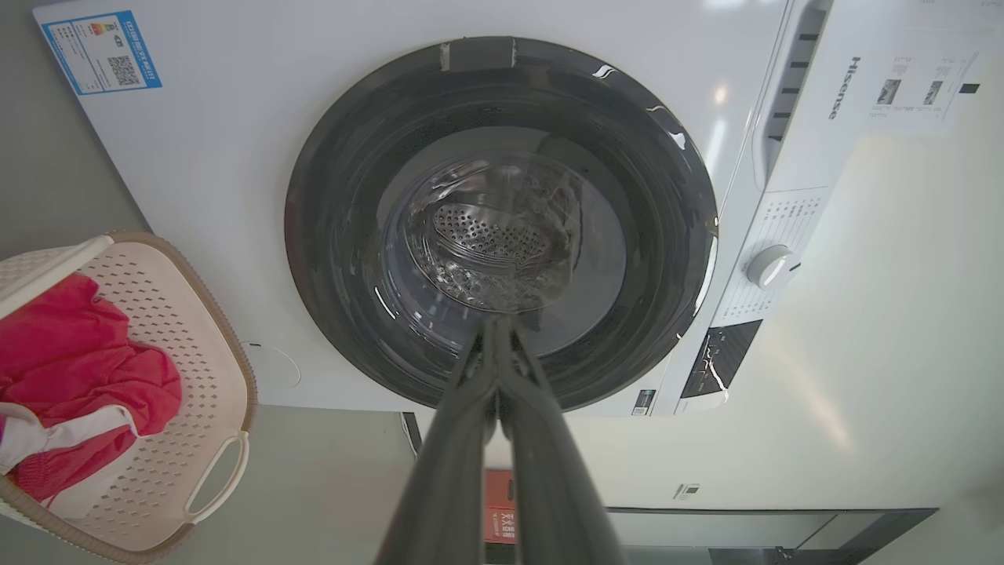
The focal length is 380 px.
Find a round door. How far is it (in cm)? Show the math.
Pixel: (352, 197)
Edge pixels: (285, 216), (716, 228)
Size in the image = √((716 - 285)² + (228 - 216)²) = 431 px
Physical size ≈ 46.2 cm
Distance = focal length × physical size / size in the image = 380 × 46.2 / 431 = 40.7 cm
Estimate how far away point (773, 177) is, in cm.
40.0
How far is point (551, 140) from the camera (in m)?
0.375
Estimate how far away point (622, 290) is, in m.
0.468
